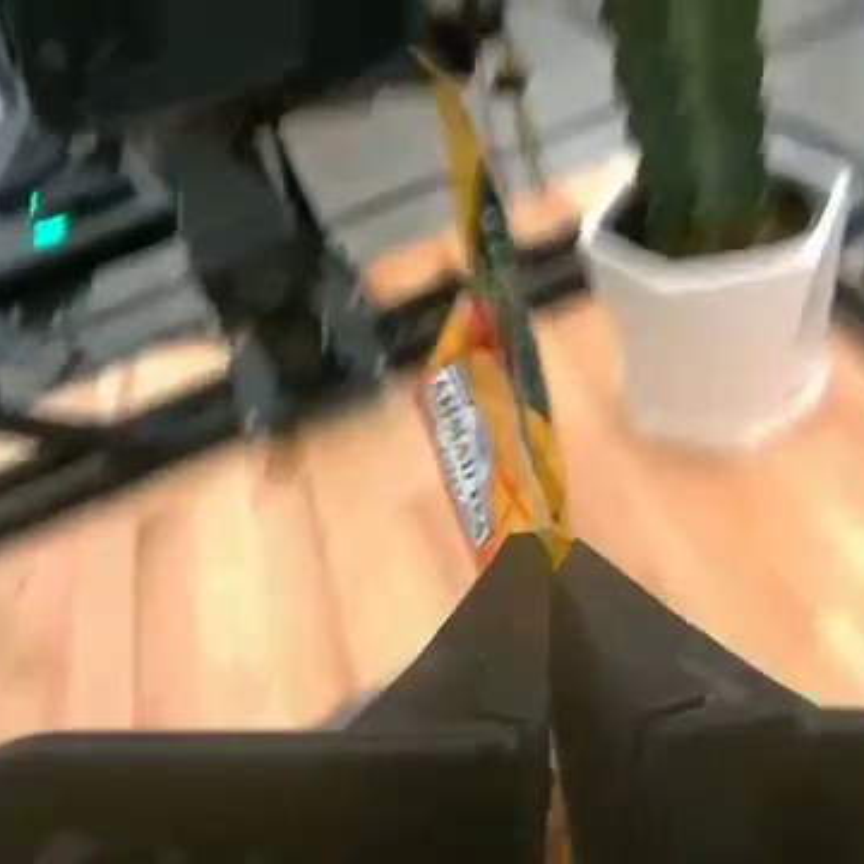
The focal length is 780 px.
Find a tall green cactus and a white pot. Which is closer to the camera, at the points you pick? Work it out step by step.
Tall green cactus: pixel (685, 39), depth ~ 34.0 cm
White pot: pixel (723, 315), depth ~ 40.1 cm
Compare the depths: 34.0 < 40.1
Closer: tall green cactus
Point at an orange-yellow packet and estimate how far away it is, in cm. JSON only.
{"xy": [483, 397], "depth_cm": 13.5}
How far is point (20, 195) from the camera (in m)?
0.919
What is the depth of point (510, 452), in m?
0.128
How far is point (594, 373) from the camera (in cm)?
56.6
